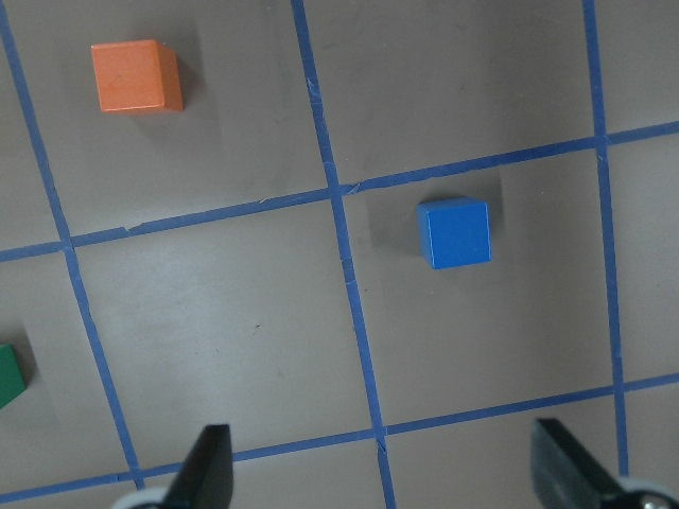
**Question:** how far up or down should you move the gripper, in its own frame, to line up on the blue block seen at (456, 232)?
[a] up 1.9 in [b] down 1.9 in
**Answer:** a

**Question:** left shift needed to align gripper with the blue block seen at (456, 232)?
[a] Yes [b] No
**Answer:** b

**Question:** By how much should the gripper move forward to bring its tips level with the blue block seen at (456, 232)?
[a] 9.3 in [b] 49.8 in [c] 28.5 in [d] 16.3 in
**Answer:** a

